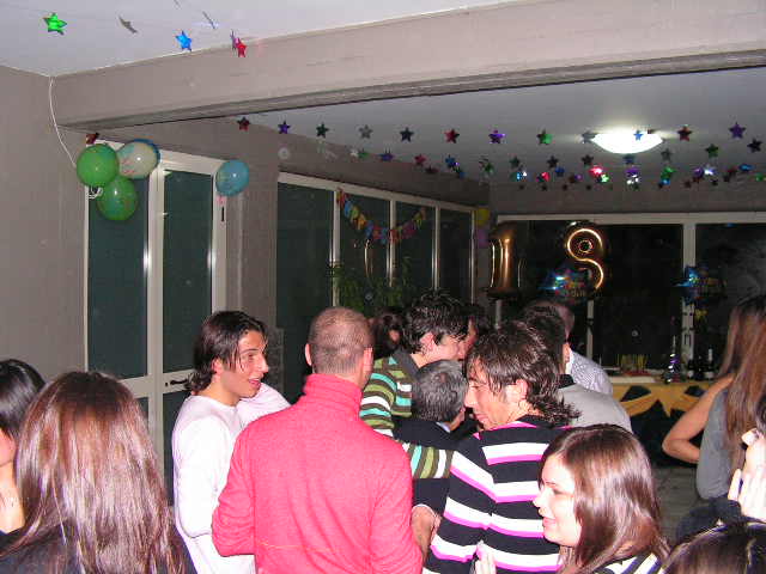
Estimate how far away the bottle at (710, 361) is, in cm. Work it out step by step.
Edge pixels: (710, 346), (710, 379)
Real size: about 30.6 cm
Apparent size = 379 - 346 = 33 px
Focal length: about 800 px
Depth = focal length * real size / apparent size = 800 * 30.6 / 33 = 741.8 cm
